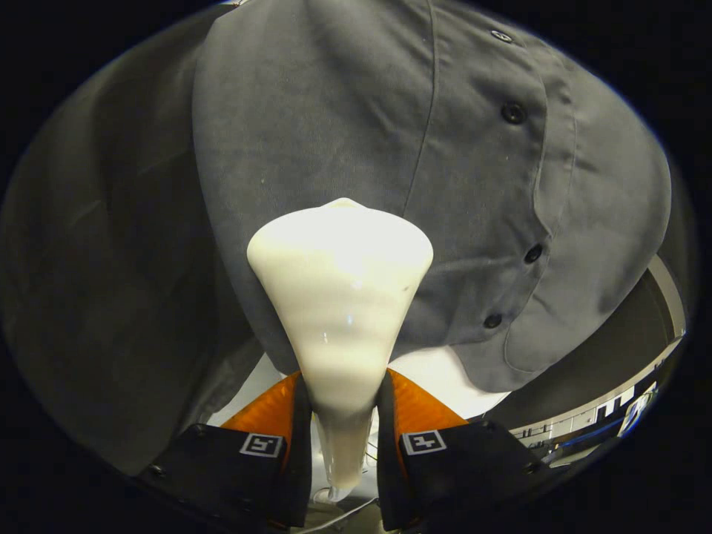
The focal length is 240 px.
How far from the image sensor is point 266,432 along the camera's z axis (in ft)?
0.220

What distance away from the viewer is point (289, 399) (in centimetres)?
9.8

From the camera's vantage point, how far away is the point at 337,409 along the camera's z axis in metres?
0.105

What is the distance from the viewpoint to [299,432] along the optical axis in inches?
2.75

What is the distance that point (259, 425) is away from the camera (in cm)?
7.2

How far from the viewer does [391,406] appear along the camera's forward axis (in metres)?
0.092
